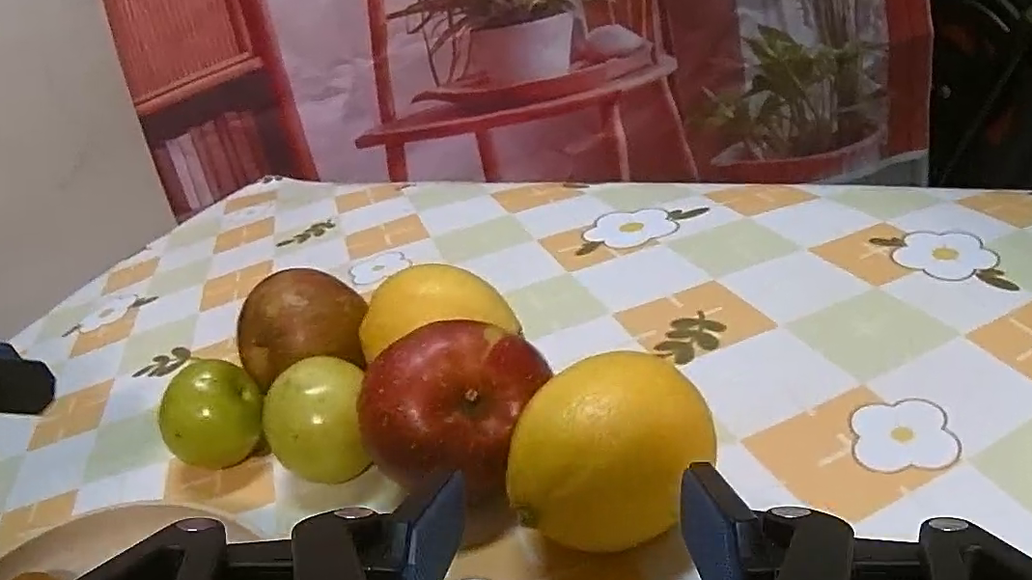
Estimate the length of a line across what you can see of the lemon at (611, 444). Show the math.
Physical span ≈ 6.0 cm
Edge pixels: (555, 541), (662, 359)
Apparent span = √((662 − 555)² + (541 − 359)²) = 211 px
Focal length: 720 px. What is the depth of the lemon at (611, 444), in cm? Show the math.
Depth = focal length × physical span ÷ apparent span = 720 × 6.0 ÷ 211 = 20.5 cm
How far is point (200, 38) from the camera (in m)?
0.78
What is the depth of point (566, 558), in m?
0.21
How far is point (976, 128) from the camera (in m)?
1.14
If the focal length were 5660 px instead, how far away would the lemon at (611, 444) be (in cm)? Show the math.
Depth = focal length × physical span ÷ apparent span = 5660 × 6.0 ÷ 211 = 160.9 cm
